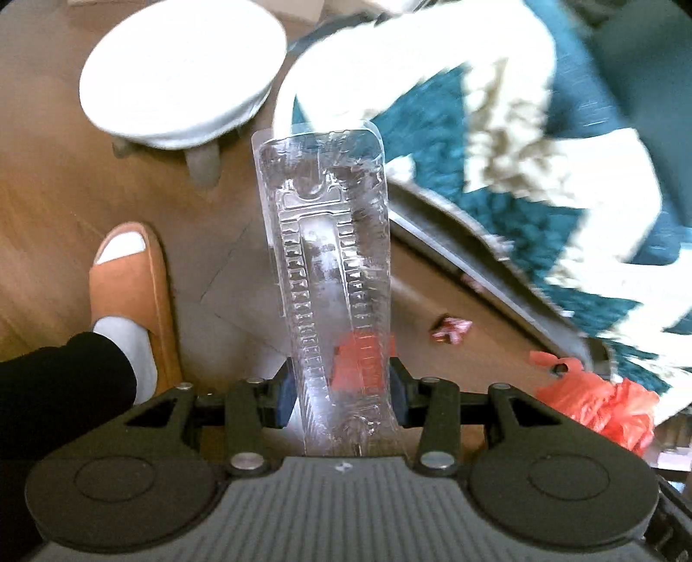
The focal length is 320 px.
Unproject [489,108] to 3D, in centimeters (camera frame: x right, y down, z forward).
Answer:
(10.4, -12.6, 18.6)

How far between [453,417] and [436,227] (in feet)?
1.166

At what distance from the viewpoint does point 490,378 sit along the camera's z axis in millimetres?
512

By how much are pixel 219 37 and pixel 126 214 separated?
0.281 meters

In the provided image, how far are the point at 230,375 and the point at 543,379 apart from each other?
584 mm

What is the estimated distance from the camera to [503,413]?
0.239ft

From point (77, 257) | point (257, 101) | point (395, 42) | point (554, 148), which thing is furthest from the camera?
point (77, 257)

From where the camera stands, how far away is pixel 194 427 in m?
0.078

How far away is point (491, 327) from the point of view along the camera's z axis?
0.529m

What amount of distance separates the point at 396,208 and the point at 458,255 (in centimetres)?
10.8

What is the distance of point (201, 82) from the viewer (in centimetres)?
27.4

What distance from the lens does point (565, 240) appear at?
0.807ft

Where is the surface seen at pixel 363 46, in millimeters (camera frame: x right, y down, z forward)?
(15, -158, 169)

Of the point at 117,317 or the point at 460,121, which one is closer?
the point at 460,121

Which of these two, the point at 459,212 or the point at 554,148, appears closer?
the point at 554,148

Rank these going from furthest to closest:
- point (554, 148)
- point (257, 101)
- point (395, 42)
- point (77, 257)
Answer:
point (77, 257), point (257, 101), point (554, 148), point (395, 42)

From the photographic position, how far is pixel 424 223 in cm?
39.8

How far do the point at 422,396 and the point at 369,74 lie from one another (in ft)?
0.601

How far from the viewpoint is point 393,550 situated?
3.6cm

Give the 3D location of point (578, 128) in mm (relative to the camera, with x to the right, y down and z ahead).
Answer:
(159, -106, 154)

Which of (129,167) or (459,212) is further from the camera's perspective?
(129,167)

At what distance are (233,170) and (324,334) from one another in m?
0.405

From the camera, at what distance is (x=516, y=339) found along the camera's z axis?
0.541 meters
